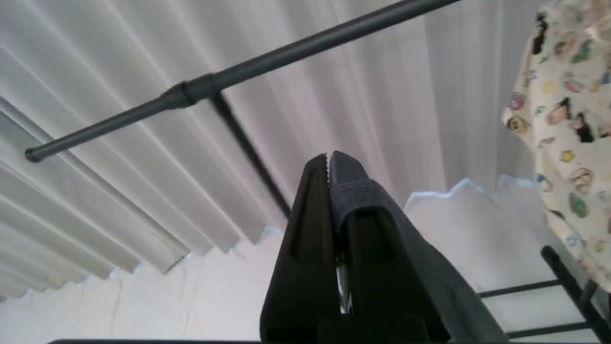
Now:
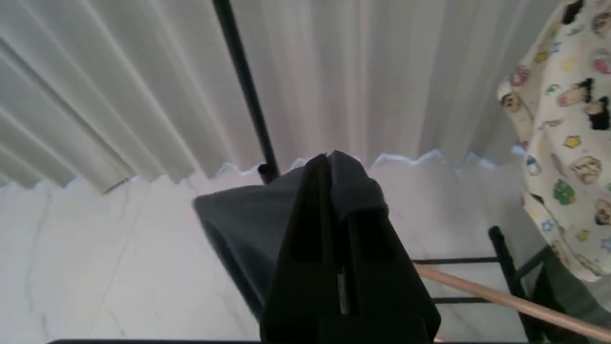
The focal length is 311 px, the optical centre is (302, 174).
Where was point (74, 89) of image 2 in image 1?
[133, 187]
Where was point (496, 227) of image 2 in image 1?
[548, 247]
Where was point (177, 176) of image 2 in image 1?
[225, 246]
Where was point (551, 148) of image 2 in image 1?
[552, 164]
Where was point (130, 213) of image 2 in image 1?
[188, 288]
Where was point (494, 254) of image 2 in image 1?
[553, 277]
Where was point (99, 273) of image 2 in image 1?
out of view
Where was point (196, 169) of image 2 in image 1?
[241, 237]
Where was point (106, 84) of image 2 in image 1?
[157, 179]
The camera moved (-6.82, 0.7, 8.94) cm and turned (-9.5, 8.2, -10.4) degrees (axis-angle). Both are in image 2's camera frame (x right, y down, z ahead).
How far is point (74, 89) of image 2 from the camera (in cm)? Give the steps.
Same point in image 1: (133, 187)
Lens distortion: small
With the camera's turn undone = (133, 187) rotated by (9.5, -8.2, 10.4) degrees = (72, 95)
Shift in y = 95 - 89 = 6 px, too small to triangulate
Depth by eye ~ 116.4 cm
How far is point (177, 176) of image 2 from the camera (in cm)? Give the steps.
Same point in image 1: (225, 246)
Lens distortion: small
With the camera's turn undone = (225, 246) rotated by (9.5, -8.2, 10.4) degrees = (170, 176)
Shift in x = 170 - 177 = -7 px, too small to triangulate
Depth by eye ~ 159.9 cm
